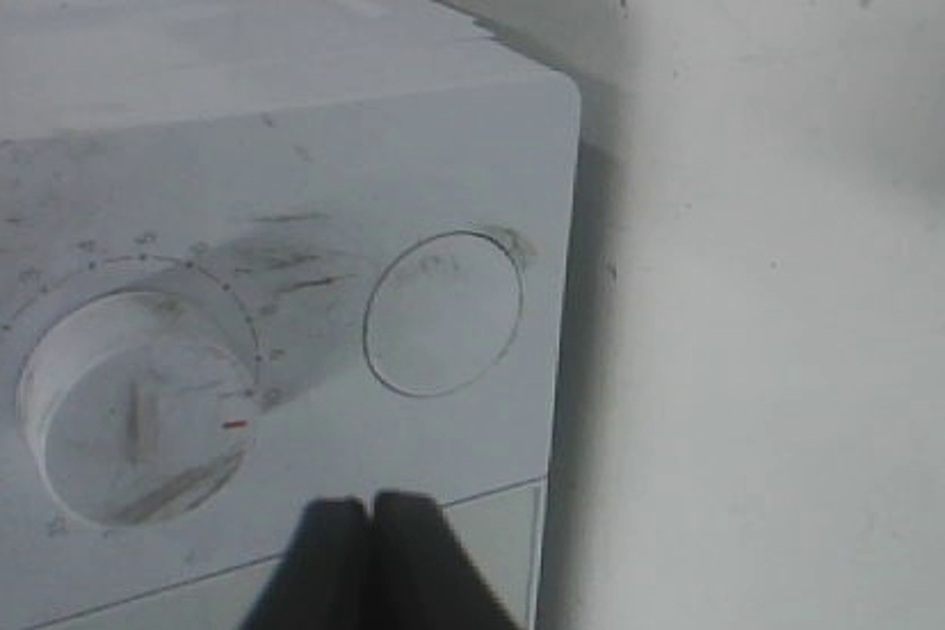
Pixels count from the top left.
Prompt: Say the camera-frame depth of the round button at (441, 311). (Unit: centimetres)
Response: Approximately 22.8 centimetres.

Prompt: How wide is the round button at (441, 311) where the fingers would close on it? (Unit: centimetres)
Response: 3.6 centimetres wide.

